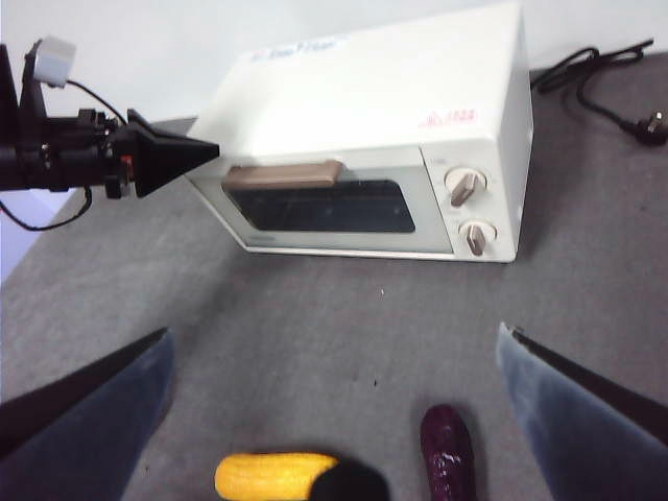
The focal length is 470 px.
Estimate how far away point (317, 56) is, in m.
0.56
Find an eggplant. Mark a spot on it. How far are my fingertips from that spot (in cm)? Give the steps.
Where the fingertips would meet: pixel (342, 339), depth ≈ 13.4 cm
Eggplant: pixel (448, 455), depth ≈ 39.8 cm
Forward = object depth - fingertip depth = 39.8 - 13.4 = 26.4 cm
Right of the fingertips ≈ 8.9 cm
Down from the fingertips ≈ 14.8 cm
Distance = √(forward² + right² + down²) = √(26.4² + 8.9² + 14.8²) = 31.5 cm
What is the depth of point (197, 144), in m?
0.47
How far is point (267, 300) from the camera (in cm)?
62.8
